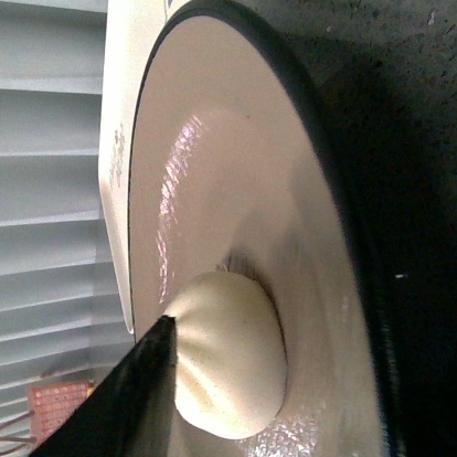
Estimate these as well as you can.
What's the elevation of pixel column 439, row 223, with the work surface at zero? ~0 millimeters
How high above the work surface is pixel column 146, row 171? ~44 millimeters
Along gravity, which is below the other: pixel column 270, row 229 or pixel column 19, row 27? pixel column 270, row 229
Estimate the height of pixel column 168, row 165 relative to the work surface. ~37 millimeters
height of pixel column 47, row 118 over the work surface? ~71 millimeters
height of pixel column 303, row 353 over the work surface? ~26 millimeters
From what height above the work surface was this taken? ~98 millimeters
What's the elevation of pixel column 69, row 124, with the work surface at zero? ~41 millimeters
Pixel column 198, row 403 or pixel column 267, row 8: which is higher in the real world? pixel column 198, row 403
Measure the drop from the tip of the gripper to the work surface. ~54 millimeters
